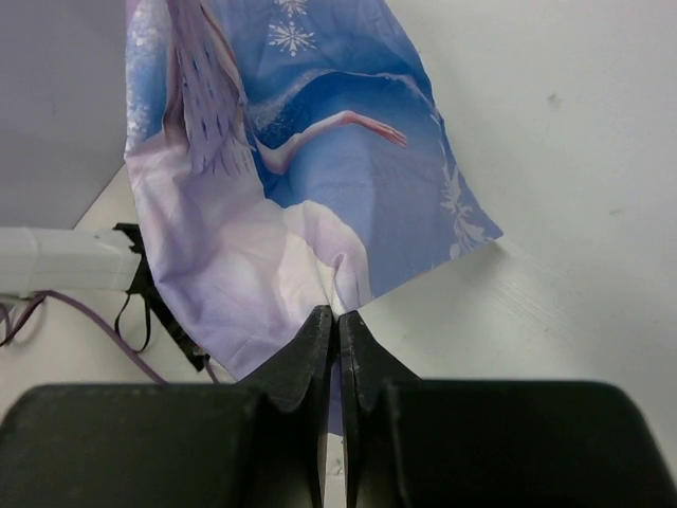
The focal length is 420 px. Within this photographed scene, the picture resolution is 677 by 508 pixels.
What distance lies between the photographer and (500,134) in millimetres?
501

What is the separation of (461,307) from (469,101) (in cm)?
26.2

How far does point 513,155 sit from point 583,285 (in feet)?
0.549

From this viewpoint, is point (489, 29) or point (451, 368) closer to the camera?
point (451, 368)

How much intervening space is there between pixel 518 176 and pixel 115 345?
2.063 feet

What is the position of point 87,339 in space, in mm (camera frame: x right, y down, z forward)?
(-406, 142, 677)

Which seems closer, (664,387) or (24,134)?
(664,387)

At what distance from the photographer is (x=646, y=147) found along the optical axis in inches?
17.40

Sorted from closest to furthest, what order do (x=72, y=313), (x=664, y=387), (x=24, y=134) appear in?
1. (x=664, y=387)
2. (x=24, y=134)
3. (x=72, y=313)

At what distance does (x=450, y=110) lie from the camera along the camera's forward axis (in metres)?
0.534

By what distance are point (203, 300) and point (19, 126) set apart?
0.621 meters

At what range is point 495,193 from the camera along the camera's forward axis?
48.9 centimetres

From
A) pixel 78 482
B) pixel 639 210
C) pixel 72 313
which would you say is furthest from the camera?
pixel 72 313

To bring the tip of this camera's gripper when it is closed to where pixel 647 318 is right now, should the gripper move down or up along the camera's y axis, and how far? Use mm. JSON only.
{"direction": "down", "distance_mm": 44}

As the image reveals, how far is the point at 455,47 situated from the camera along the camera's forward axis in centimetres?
55.2

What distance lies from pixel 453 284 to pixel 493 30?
0.337 meters

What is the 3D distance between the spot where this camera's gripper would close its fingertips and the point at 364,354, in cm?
5.6

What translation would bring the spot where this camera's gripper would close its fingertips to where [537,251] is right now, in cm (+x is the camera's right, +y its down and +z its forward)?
(22.4, -2.2, 30.9)

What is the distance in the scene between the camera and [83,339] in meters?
0.680

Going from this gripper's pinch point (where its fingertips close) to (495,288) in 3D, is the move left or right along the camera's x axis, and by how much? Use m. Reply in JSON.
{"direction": "right", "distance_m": 0.180}

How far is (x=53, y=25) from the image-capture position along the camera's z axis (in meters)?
0.542

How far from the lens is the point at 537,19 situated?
0.518 m

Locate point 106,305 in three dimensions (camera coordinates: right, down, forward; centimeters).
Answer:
(-37.3, 8.7, 67.6)

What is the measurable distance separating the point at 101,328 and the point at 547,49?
758 mm

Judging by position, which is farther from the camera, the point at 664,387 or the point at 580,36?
the point at 580,36

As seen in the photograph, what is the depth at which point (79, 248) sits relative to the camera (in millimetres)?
424

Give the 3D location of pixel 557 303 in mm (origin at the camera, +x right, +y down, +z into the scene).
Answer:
(238, 54, 440)
